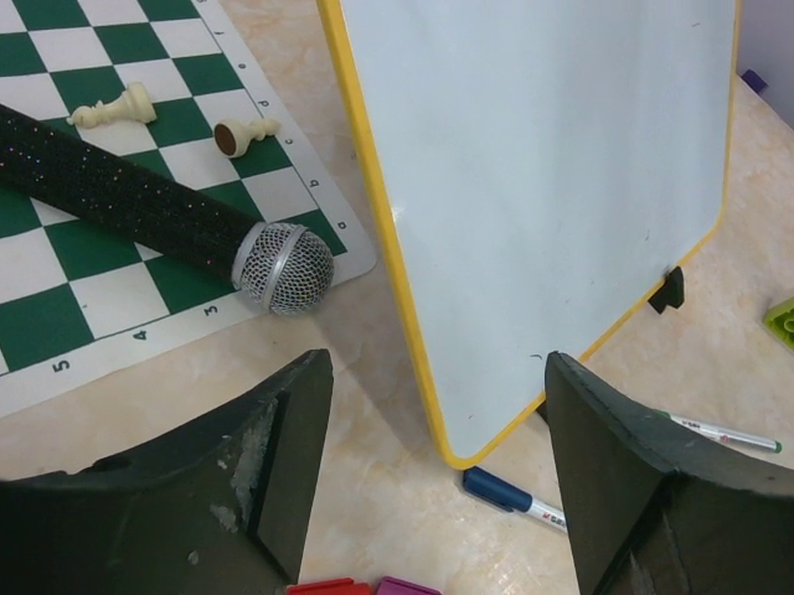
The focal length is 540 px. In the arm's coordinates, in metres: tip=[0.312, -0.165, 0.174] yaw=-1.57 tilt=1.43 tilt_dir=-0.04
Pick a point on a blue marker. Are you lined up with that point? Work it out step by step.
Blue marker: at (481, 484)
Going straight down, the gripper lands at: (338, 488)
Offset right in the image ≈ 0.078 m
Offset up in the image ≈ 0.007 m
Image right, in the arm's axes = (cos(yaw), sin(yaw)) = (cos(-1.57), sin(-1.57)) = (0.001, -1.000)
Image up, in the arm's axes = (-sin(yaw), cos(yaw)) = (1.000, 0.001)
Move = offset right · image right + offset up · image up = 0.078 · (0.001, -1.000) + 0.007 · (1.000, 0.001) = (0.007, -0.078) m
Target = tip + move = (0.312, -0.165) + (0.007, -0.078) = (0.319, -0.243) m
Length of the move = √(0.007² + (-0.078)²) = 0.078 m
Lined up (within 0.02 m)? 0.078 ≥ 0.02, so no
